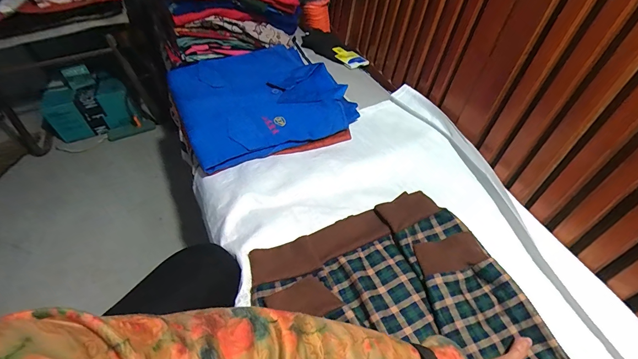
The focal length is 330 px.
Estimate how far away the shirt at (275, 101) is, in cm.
74.5
